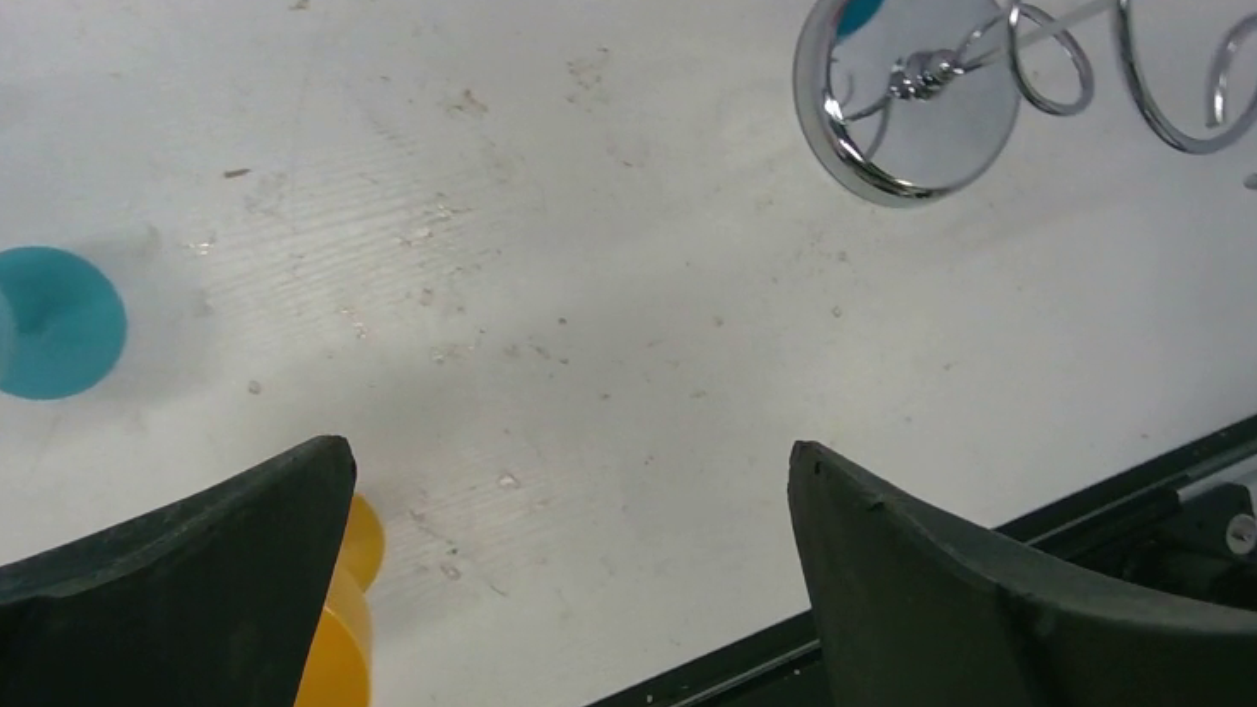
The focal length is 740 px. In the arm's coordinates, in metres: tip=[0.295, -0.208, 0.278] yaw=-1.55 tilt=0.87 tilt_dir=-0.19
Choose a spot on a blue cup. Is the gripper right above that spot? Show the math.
Blue cup: at (7, 325)
Where the gripper would land: (469, 377)
Error right in the picture: about -0.174 m
Error up in the picture: about 0.026 m
Picture right, in the arm's axes = (cos(yaw), sin(yaw)) = (cos(-1.55), sin(-1.55)) = (0.021, -1.000)
Picture up, in the arm's axes = (-sin(yaw), cos(yaw)) = (1.000, 0.021)
Move = error right * picture right + error up * picture up = -0.174 * (0.021, -1.000) + 0.026 * (1.000, 0.021) = (0.022, 0.175) m
New position = tip + move = (0.295, -0.208) + (0.022, 0.175) = (0.317, -0.033) m
Length of the move = sqrt(0.022^2 + 0.175^2) = 0.176 m
Lined up (within 0.02 m)? 0.176 >= 0.02, so no
